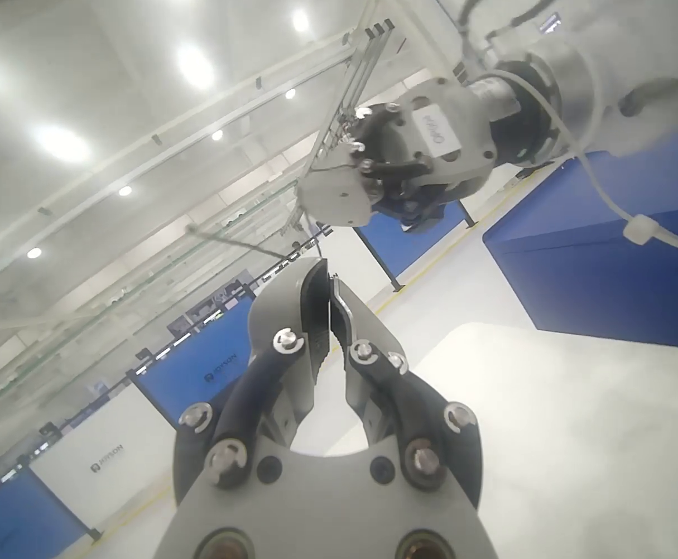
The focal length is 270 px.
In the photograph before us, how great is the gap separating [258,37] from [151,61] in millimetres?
1475

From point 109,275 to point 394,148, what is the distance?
7049 mm

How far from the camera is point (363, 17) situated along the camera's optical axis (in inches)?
156.05

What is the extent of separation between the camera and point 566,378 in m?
0.357

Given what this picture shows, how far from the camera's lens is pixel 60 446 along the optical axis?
2400mm

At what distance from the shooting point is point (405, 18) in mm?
3673

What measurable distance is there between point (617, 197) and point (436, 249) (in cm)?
325.9

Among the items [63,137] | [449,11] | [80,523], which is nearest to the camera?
[80,523]

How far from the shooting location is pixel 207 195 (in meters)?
5.587

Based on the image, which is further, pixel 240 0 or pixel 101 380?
pixel 101 380

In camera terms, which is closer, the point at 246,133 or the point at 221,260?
the point at 246,133

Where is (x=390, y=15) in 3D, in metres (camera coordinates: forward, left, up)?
(3.788, -0.768, 3.893)

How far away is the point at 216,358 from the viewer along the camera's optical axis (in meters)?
2.798

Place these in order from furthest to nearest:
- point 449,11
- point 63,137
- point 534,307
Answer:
point 449,11, point 63,137, point 534,307

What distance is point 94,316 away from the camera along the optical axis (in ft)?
16.771

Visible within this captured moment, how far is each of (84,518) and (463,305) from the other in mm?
4442

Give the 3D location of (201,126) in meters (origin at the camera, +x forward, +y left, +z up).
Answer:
(3.833, 2.036, 2.266)

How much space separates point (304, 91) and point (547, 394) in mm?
6371

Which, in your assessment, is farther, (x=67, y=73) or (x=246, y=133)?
(x=246, y=133)

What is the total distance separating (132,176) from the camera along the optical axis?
3493 mm

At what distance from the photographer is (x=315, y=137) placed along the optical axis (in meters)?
6.525

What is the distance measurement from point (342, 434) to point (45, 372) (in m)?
6.426

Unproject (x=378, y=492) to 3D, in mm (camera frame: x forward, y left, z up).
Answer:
(56, -9, -46)
